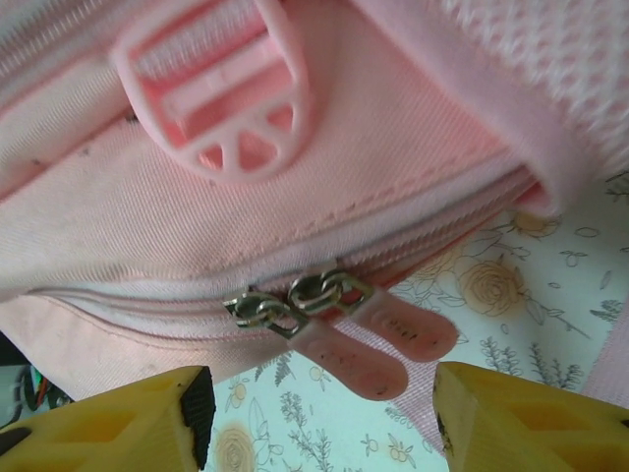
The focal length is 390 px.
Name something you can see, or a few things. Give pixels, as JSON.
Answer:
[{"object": "buckle", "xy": [212, 85]}, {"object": "mesh", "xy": [550, 49]}]

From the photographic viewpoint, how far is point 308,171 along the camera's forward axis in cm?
9.0

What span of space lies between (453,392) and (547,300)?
0.395ft

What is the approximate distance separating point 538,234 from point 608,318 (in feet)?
0.148

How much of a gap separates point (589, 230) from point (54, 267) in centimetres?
20.5

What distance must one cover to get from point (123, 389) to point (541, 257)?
0.584 feet

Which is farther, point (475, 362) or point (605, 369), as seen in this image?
point (475, 362)

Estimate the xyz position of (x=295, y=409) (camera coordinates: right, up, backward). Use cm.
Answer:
(-1.4, -10.9, -24.1)

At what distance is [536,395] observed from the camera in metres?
0.071

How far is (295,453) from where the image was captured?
0.768 feet

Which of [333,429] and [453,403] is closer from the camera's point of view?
[453,403]

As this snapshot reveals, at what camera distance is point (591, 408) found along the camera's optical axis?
6.6 cm

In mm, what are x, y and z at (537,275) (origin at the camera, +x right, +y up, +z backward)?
(103, -19, -178)

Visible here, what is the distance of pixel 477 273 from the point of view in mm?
194

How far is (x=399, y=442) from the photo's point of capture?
7.85 inches

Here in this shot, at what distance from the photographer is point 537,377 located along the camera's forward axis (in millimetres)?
171

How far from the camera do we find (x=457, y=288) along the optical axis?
0.198 meters
